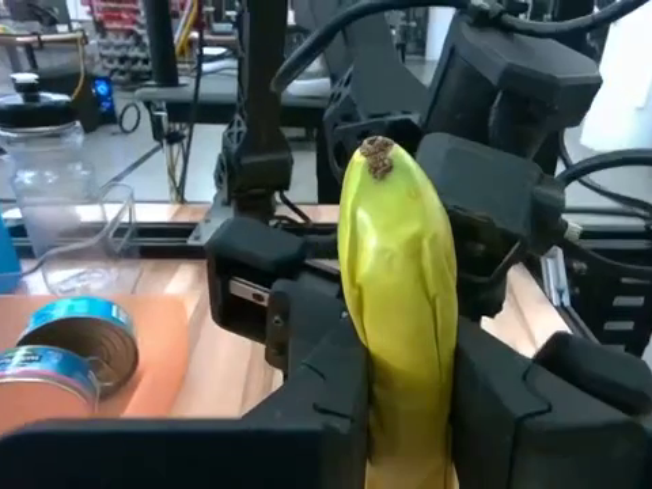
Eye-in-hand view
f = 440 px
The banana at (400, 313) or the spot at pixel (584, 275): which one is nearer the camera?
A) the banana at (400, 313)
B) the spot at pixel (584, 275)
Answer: A)
